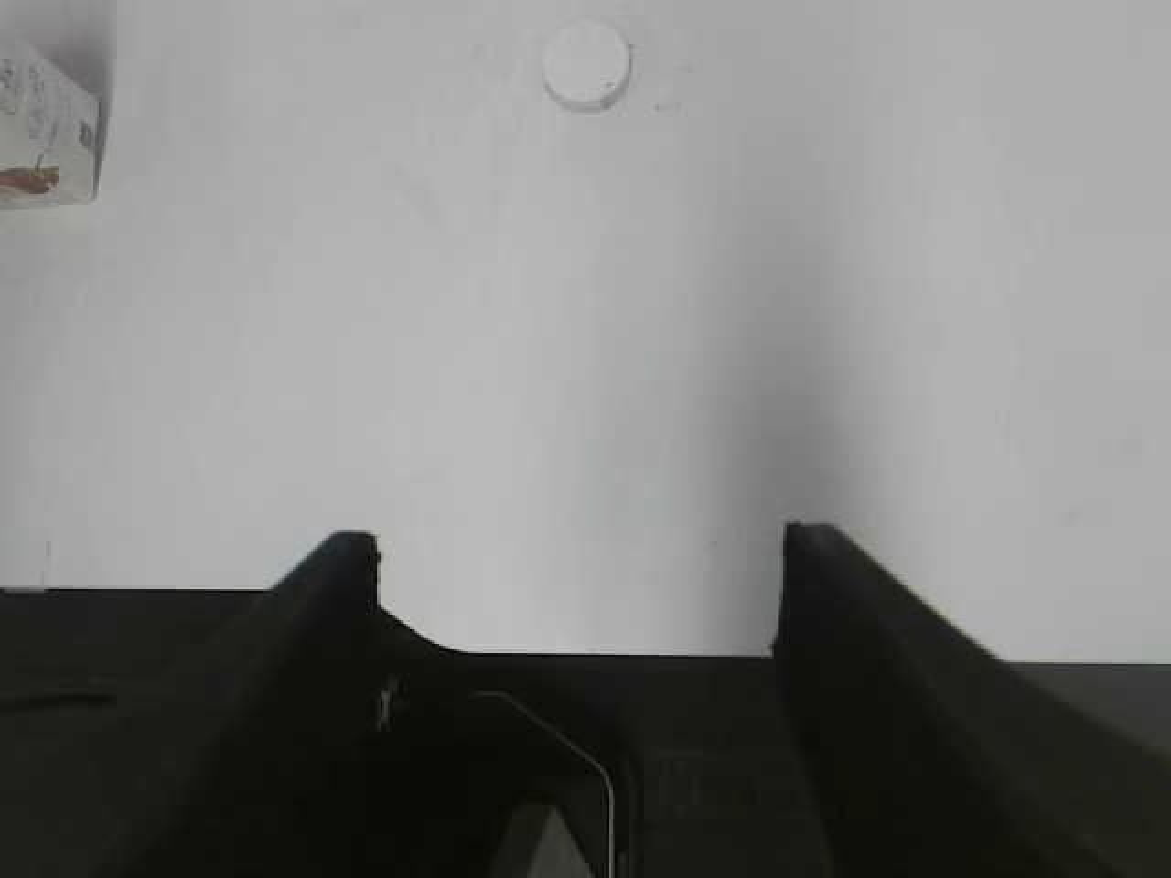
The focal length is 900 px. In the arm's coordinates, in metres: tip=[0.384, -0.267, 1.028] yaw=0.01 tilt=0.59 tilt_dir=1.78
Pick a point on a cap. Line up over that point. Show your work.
Cap: pixel (588, 64)
Going straight down, the gripper lands at: (649, 558)
Gap right in the image ≈ -0.024 m
Gap up in the image ≈ 0.215 m
Image right, in the arm's axes = (cos(yaw), sin(yaw)) = (cos(0.01), sin(0.01)) = (1.000, 0.010)
Image up, in the arm's axes = (-sin(yaw), cos(yaw)) = (-0.010, 1.000)
Move = gap right × image right + gap up × image up = -0.024 × (1.000, 0.010) + 0.215 × (-0.010, 1.000) = (-0.026, 0.215) m
Target = tip + move = (0.384, -0.267) + (-0.026, 0.215) = (0.358, -0.052) m
Distance to move = √((-0.026)² + 0.215²) = 0.217 m
Lined up already (within 0.02 m)? 0.217 ≥ 0.02, so no
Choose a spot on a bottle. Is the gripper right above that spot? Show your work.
Bottle: pixel (44, 130)
Going straight down, the gripper lands at: (649, 558)
Gap right in the image ≈ -0.246 m
Gap up in the image ≈ 0.177 m
Image right, in the arm's axes = (cos(yaw), sin(yaw)) = (cos(0.01), sin(0.01)) = (1.000, 0.010)
Image up, in the arm's axes = (-sin(yaw), cos(yaw)) = (-0.010, 1.000)
Move = gap right × image right + gap up × image up = -0.246 × (1.000, 0.010) + 0.177 × (-0.010, 1.000) = (-0.248, 0.175) m
Target = tip + move = (0.384, -0.267) + (-0.248, 0.175) = (0.136, -0.092) m
Distance to move = √((-0.248)² + 0.175²) = 0.304 m
Lined up (within 0.02 m)? 0.304 ≥ 0.02, so no
